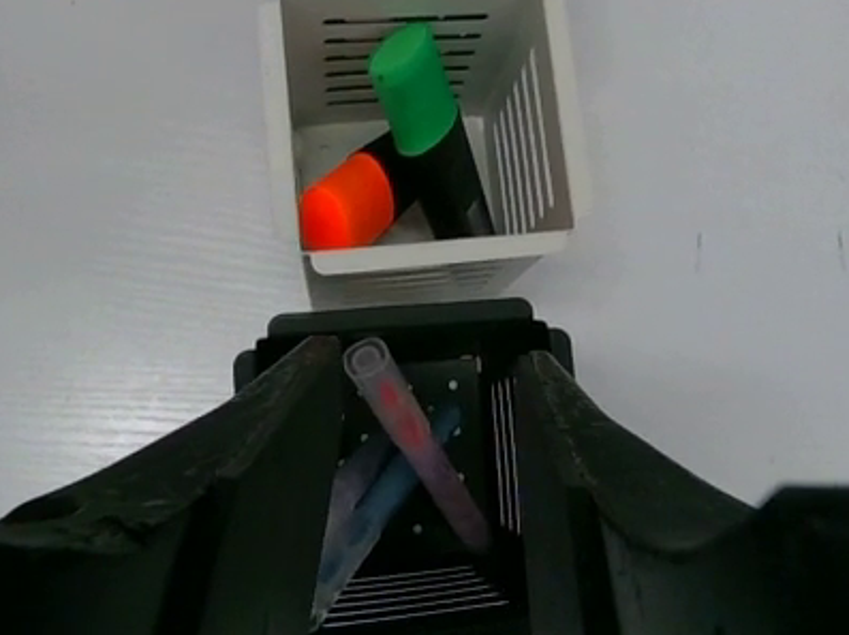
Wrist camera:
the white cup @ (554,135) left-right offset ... Right by 3.3 centimeters.
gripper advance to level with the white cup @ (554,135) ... 10.0 centimeters.
